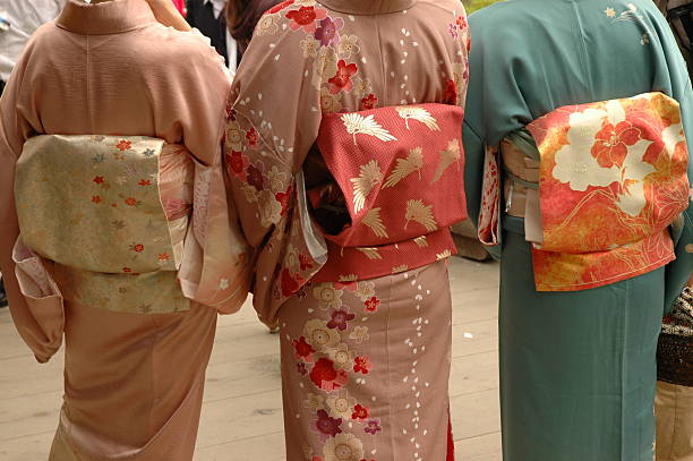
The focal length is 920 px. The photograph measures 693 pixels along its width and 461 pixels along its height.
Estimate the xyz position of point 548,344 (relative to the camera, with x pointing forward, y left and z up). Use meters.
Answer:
(2.44, -0.54, -0.30)

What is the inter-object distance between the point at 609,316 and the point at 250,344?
6.95 feet

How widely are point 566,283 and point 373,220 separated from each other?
1.90 ft

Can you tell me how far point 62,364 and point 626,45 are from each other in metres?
2.76

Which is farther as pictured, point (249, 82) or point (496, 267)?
point (496, 267)

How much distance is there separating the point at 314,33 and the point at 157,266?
0.71 metres

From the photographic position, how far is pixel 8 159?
2.31 meters

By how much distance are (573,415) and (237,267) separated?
0.98 m

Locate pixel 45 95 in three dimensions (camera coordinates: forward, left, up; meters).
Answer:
(2.20, 0.72, 0.32)

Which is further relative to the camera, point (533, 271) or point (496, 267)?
point (496, 267)

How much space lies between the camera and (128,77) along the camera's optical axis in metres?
2.16

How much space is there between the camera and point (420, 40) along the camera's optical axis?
2084 mm

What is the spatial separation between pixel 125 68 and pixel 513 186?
3.36ft

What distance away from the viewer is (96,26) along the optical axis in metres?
2.18

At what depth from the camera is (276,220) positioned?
6.92 feet

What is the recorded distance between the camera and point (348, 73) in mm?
2014

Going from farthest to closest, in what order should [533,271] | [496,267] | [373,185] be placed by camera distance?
[496,267] > [533,271] > [373,185]

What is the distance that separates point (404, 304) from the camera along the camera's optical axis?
86.3 inches

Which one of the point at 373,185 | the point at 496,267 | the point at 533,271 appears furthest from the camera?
the point at 496,267

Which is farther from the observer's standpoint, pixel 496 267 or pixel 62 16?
pixel 496 267

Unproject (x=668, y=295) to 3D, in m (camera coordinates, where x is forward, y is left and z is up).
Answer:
(2.56, -0.90, -0.18)

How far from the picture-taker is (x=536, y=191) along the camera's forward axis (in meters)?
2.34

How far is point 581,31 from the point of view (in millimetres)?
2256
